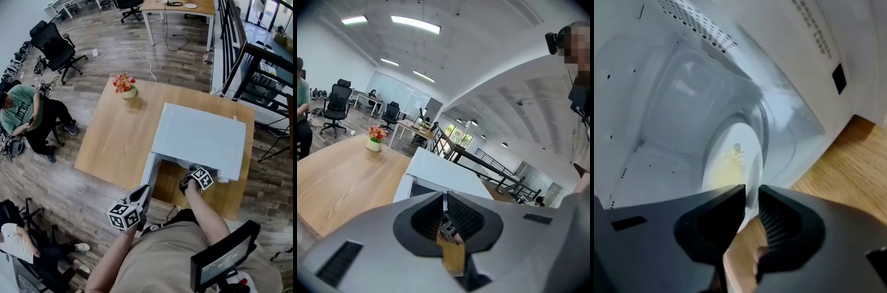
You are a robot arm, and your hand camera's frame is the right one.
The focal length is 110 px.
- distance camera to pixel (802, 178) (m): 0.131
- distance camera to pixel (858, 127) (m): 0.088
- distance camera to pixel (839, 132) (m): 0.092
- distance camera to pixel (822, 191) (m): 0.107
